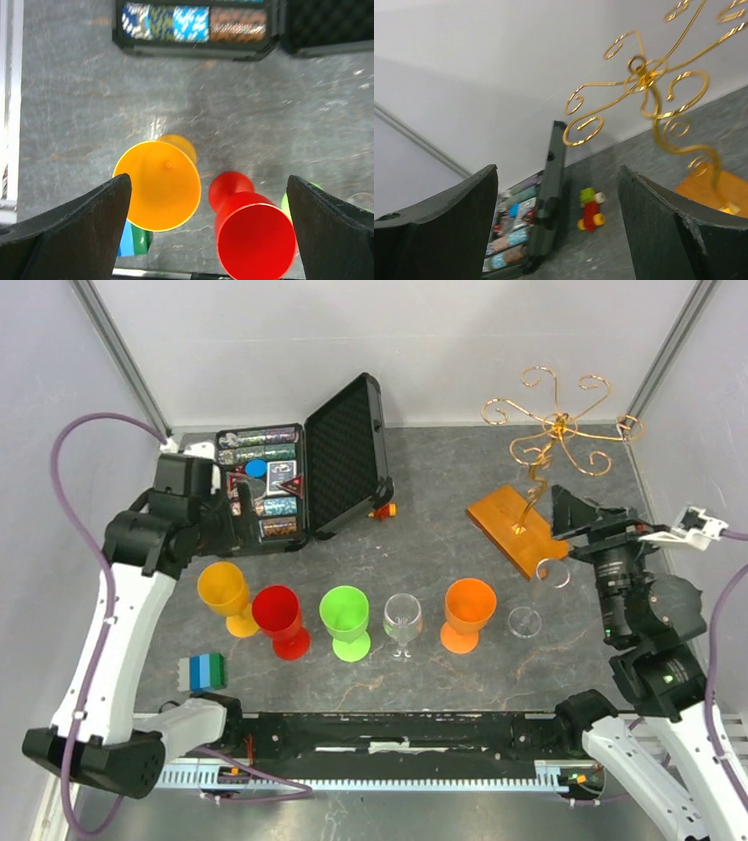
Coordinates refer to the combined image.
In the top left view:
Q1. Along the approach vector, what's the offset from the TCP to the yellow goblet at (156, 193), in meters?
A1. 0.050 meters in the pointing direction.

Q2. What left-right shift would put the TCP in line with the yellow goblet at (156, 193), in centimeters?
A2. That's 5.3 centimeters to the left.

